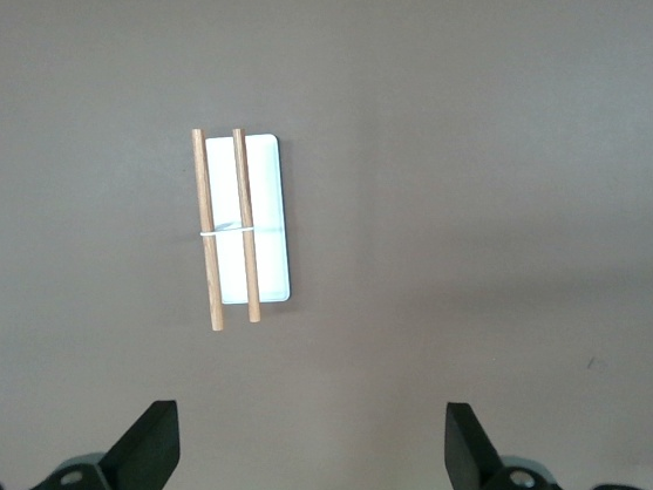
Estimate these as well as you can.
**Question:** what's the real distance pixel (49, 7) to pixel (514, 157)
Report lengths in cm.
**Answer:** Roughly 68.0cm.

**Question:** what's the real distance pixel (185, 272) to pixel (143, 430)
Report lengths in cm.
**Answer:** Roughly 57.9cm.

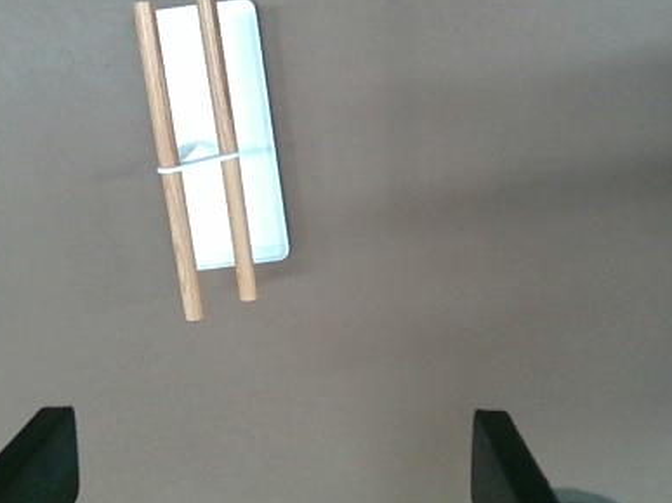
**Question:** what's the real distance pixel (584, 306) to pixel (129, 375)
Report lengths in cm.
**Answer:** Roughly 45.6cm.

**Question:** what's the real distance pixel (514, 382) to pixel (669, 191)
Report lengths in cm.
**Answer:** Roughly 23.9cm.

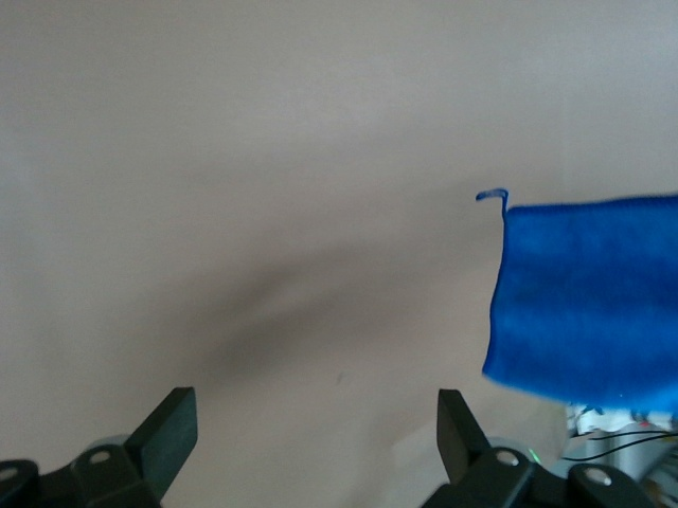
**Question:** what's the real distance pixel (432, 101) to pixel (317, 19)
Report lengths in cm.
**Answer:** Roughly 21.4cm.

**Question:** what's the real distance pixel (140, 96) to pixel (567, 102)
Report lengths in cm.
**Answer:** Roughly 75.5cm.

